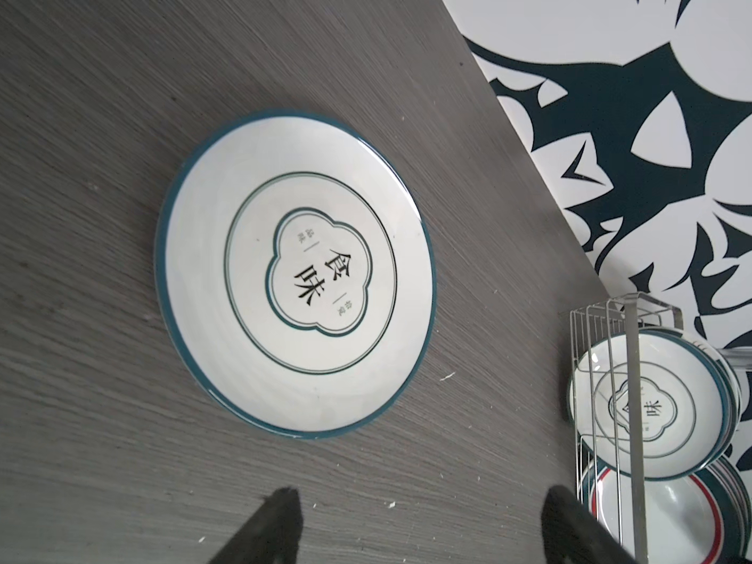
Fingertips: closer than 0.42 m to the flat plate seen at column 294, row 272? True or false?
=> true
